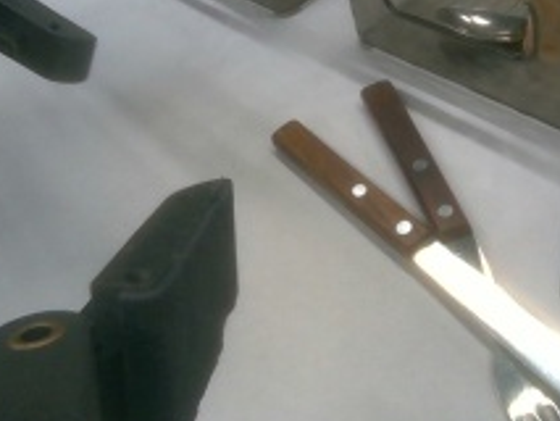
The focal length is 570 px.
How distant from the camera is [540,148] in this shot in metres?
0.23

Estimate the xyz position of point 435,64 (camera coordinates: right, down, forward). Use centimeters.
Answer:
(7.5, -7.1, 26.6)

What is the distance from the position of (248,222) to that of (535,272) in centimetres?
12.0

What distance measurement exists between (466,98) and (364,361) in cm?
13.6

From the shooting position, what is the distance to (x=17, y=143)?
343 millimetres

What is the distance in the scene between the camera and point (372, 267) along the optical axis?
0.22 metres

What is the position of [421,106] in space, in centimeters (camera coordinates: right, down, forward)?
(6.8, -5.0, 26.6)

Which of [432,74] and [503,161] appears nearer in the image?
[503,161]

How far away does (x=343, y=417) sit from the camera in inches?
7.37

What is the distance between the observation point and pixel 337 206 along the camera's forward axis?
243mm

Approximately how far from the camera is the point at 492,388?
17.7cm

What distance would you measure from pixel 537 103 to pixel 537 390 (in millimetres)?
121

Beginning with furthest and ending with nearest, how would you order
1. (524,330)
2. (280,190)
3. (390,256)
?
(280,190) > (390,256) > (524,330)

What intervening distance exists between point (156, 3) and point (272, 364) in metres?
0.29

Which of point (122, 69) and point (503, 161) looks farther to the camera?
point (122, 69)

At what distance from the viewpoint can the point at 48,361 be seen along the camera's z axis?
64mm

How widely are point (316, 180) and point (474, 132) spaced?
0.07 metres

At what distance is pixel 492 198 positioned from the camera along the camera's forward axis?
221 millimetres

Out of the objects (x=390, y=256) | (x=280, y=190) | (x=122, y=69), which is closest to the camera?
(x=390, y=256)

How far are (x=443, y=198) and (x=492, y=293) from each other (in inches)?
1.66

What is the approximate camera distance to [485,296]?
0.19 m

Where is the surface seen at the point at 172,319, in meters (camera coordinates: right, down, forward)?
(-0.012, 0.013, 0.070)

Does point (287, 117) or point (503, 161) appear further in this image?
point (287, 117)
